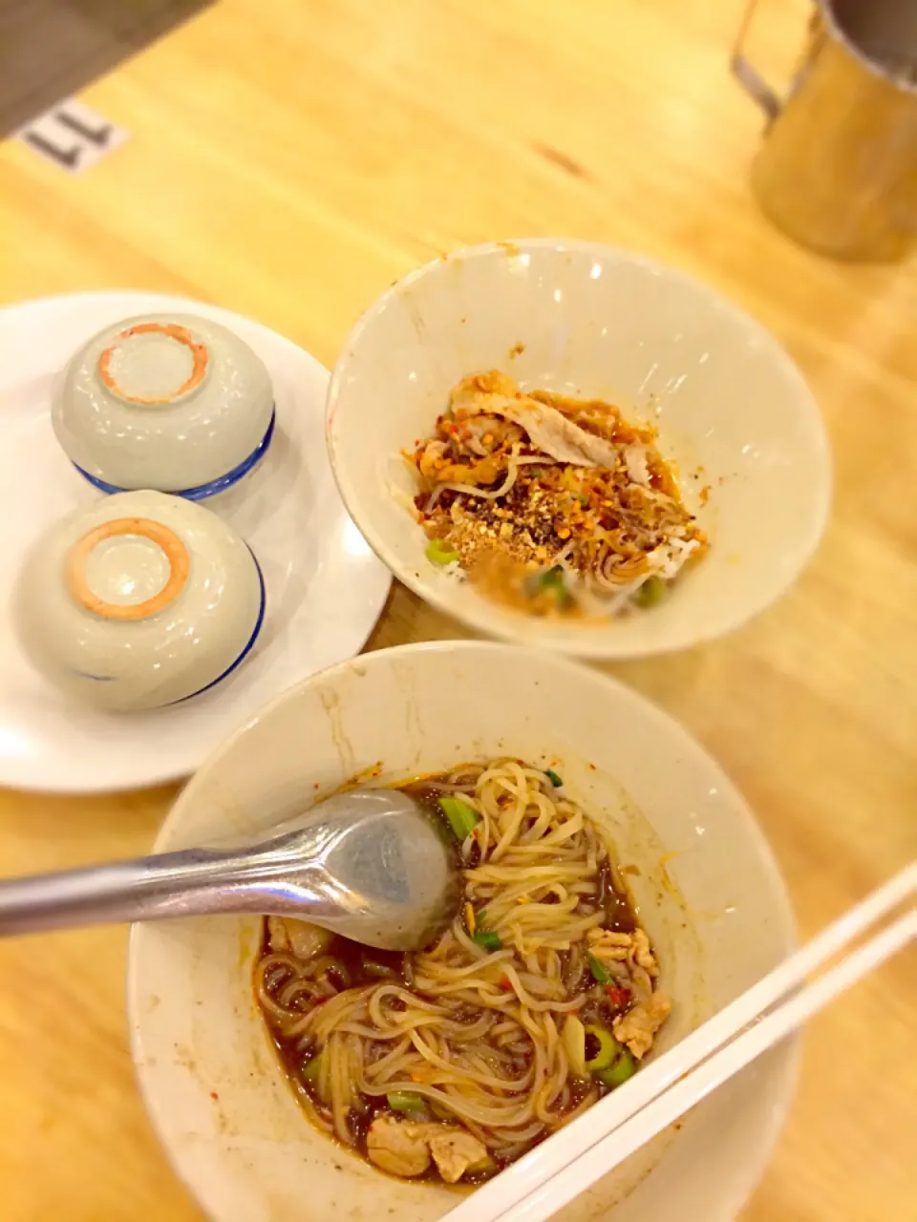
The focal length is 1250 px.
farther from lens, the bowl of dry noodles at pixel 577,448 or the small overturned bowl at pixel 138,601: The bowl of dry noodles.
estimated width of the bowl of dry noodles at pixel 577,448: 6.7 inches.
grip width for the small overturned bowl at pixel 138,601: 2.8 inches.
